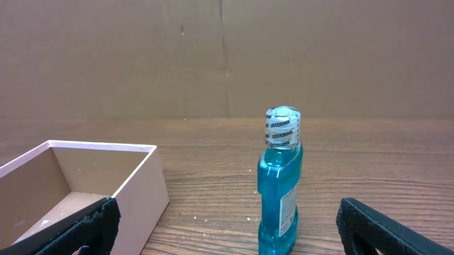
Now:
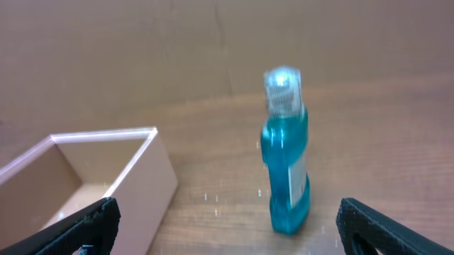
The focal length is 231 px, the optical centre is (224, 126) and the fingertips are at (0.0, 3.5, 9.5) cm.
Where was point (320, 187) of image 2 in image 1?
[308, 218]
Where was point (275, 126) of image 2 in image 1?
[272, 156]
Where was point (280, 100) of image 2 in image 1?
[279, 133]
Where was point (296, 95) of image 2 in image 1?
[294, 130]
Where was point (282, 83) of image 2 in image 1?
[283, 118]
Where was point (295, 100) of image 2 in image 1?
[293, 134]
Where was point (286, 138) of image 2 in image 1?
[282, 169]
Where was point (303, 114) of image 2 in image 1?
[299, 148]
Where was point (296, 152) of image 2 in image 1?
[289, 183]
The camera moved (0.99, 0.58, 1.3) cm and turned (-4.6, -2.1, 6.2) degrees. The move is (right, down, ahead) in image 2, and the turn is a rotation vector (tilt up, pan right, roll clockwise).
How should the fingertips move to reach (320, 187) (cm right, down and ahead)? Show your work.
In image 1: (308, 218)
Lens distortion: small
Without the rotation = (308, 218) rotated by (4.6, 2.1, -6.2) degrees = (324, 189)
Shift in x = 324 − 320 = 4 px, too small to triangulate
Depth by eye ≈ 30.1 cm
Right of the camera = (x − centre x) × depth / focal length = (320 − 224) × 30.1 / 231 = 12.5 cm
Down from the camera = (y − centre y) × depth / focal length = (187 − 126) × 30.1 / 231 = 7.9 cm
From the fingertips = (right, down, depth) − fingertips = (12.5, 7.9, 30.1) − (0.0, 3.5, 9.5) = (12.5, 4.4, 20.6) cm
Between the fingers? no
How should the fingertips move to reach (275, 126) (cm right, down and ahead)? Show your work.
In image 1: (272, 156)
Lens distortion: small
Without the rotation = (272, 156) rotated by (4.6, 2.1, -6.2) degrees = (283, 132)
Shift in x = 283 − 275 = 8 px, too small to triangulate
Depth by eye ≈ 19.7 cm
Right of the camera = (x − centre x) × depth / focal length = (275 − 224) × 19.7 / 231 = 4.3 cm
Down from the camera = (y − centre y) × depth / focal length = (126 − 126) × 19.7 / 231 = 0.0 cm
From the fingertips = (right, down, depth) − fingertips = (4.3, 0.0, 19.7) − (0.0, 3.5, 9.5) = (4.3, -3.5, 10.2) cm
Between the fingers? no
